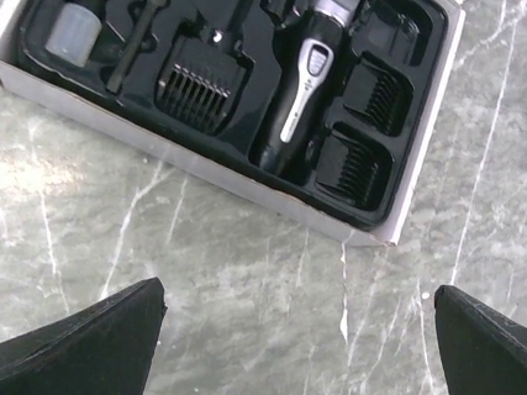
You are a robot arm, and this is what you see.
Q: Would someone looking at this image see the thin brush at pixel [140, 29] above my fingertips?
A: yes
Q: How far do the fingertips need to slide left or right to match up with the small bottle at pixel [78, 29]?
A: left 13 centimeters
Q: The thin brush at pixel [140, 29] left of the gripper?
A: yes
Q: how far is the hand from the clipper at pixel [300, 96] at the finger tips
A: 22 centimeters
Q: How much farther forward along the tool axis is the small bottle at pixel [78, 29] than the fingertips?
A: 18 centimeters
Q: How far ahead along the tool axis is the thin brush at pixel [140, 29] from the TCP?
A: 19 centimeters
